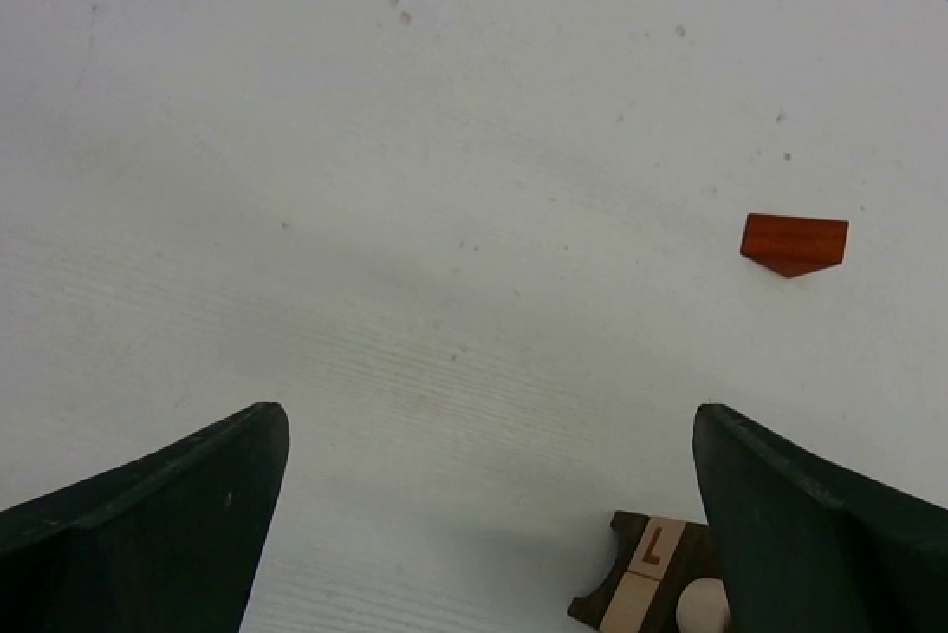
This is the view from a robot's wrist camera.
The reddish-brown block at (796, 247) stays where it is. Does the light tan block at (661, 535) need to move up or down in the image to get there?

up

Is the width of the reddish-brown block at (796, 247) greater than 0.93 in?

yes

